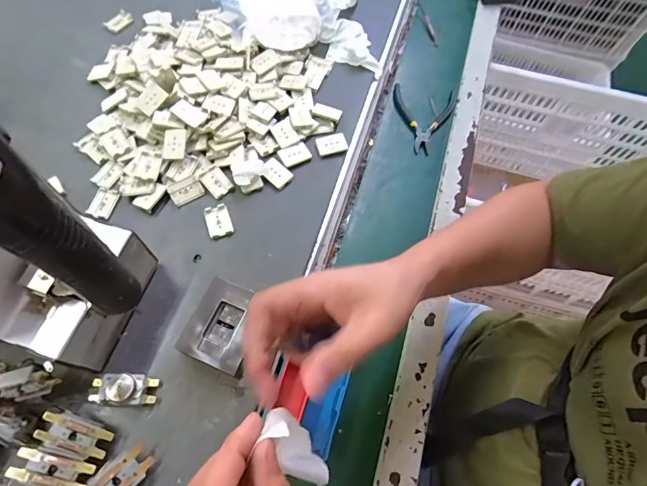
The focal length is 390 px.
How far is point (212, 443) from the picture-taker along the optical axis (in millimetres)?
354

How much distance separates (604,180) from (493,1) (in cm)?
54.0

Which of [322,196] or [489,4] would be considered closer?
[322,196]

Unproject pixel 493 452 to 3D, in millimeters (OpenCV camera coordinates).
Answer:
(160, 197, 378)

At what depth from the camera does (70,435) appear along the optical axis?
13.03 inches

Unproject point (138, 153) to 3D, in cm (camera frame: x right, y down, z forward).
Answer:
(-22.4, -10.8, 46.5)

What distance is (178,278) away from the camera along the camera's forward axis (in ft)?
1.391

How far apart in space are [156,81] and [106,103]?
8.0 cm

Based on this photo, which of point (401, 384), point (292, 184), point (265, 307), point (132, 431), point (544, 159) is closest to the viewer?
point (265, 307)

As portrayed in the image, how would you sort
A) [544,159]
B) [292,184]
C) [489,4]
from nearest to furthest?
1. [292,184]
2. [489,4]
3. [544,159]

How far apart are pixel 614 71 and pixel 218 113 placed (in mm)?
1594

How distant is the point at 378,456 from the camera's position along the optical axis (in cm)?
39.2

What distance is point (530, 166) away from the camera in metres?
1.045

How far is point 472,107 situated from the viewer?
2.011 feet

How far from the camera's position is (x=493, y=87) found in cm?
87.6

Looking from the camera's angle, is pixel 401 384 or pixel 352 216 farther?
pixel 352 216

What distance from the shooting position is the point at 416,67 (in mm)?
615

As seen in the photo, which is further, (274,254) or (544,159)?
(544,159)

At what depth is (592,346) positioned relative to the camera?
0.325 meters

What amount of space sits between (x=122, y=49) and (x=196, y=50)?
11.5cm

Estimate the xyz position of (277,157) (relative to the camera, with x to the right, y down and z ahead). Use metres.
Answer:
(-0.058, -0.107, 0.489)

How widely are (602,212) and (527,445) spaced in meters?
0.213

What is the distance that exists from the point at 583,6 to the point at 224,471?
5.447 ft
